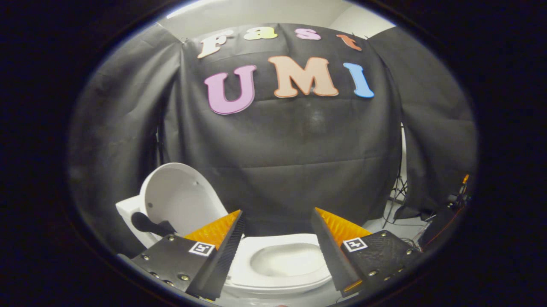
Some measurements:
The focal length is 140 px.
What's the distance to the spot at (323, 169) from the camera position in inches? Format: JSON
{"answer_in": 27.3}
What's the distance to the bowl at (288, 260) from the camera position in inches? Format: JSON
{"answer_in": 16.0}
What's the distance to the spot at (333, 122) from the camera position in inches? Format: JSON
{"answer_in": 26.7}
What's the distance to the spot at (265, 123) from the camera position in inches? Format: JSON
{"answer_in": 26.9}
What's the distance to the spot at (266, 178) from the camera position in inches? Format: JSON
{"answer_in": 27.8}
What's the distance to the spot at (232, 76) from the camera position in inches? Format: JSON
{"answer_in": 25.0}
